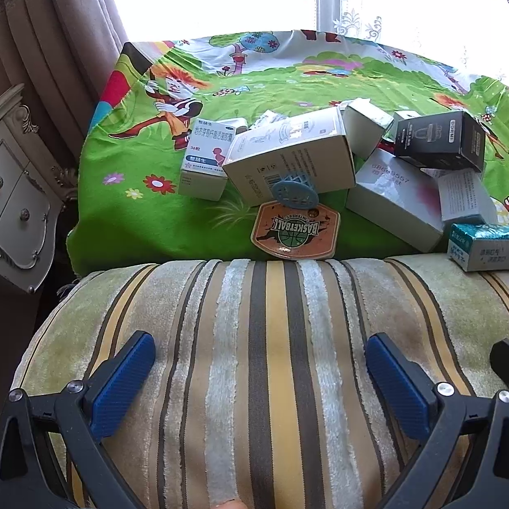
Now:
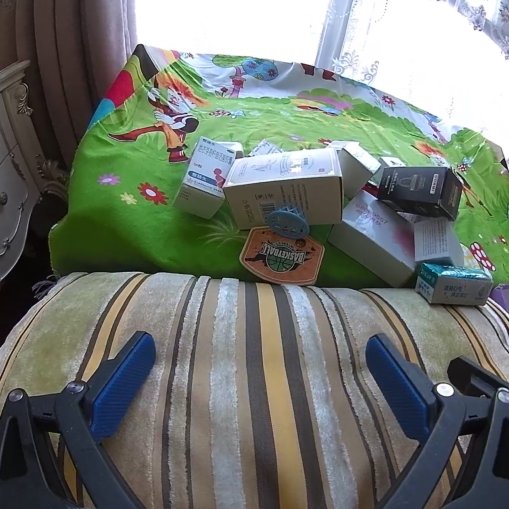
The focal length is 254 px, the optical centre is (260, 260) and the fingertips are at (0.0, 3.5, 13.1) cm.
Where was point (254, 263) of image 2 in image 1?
[266, 241]
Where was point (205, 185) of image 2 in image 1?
[205, 167]
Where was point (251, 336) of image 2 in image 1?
[255, 323]
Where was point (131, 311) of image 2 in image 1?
[135, 306]
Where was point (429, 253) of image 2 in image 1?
[457, 210]
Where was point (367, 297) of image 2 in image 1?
[392, 266]
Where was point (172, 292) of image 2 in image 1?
[176, 281]
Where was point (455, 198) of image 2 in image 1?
[478, 145]
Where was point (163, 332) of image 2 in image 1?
[165, 324]
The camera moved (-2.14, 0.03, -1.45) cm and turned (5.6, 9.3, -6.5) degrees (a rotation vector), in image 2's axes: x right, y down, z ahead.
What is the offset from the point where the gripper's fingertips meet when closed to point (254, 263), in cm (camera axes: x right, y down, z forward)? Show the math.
Match in image 1: (266, 241)
Lens distortion: small
With the camera's turn undone = (266, 241) rotated by (-5.6, -9.3, 6.5) degrees = (225, 264)
Disparity in x = 225 - 254 = -29 px
Pixels from centre = 225 - 260 = -35 px
Depth = (focal length · move right - pixels from centre · move ahead) / disparity = (254 · (-2.14) - (-35) · (-1.45)) / (-29) = (-543.56 - 50.75) / (-29) = -594.31 / (-29) = 20.5 cm
Right of the camera = (x - centre x) · depth / focal length = (254 - 260) · 20.5 / 254 = -0.5 cm
Down from the camera = (y - centre y) · depth / focal length = (263 - 260) · 20.5 / 254 = 0.2 cm
From the fingertips = (right, down, depth) - fingertips = (-0.5, 0.2, 20.5) - (0.0, 3.5, 13.1) = (-0.5, -3.3, 7.4) cm
Is that point where the fingertips would close? no
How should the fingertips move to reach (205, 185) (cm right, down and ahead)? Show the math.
Match in image 1: (205, 167)
Lens distortion: small
With the camera's turn undone = (205, 167) rotated by (-5.6, -9.3, 6.5) degrees = (172, 183)
Disparity in x = 172 - 205 = -33 px
Pixels from centre = 172 - 260 = -88 px
Depth = (focal length · move right - pixels from centre · move ahead) / disparity = (254 · (-2.14) - (-88) · (-1.45)) / (-33) = (-543.56 - 127.6) / (-33) = -671.16 / (-33) = 20.3 cm
Right of the camera ≈ -4.6 cm
Down from the camera ≈ -6.3 cm
From the fingertips = (right, down, depth) - fingertips = (-4.6, -6.3, 20.3) - (0.0, 3.5, 13.1) = (-4.6, -9.8, 7.2) cm
Is that point where the fingertips would close? no
